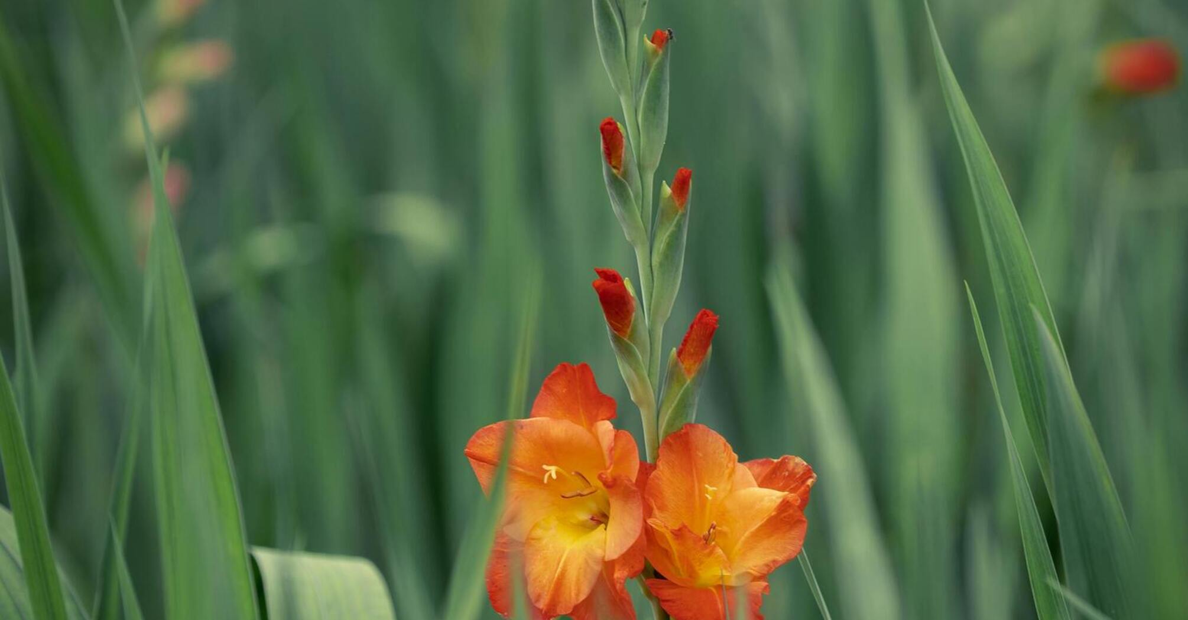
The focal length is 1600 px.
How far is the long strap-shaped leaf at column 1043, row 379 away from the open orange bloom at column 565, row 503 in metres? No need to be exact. 0.19 metres
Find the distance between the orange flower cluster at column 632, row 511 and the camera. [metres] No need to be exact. 0.49 metres
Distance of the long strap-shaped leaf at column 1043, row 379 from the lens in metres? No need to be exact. 0.59 metres
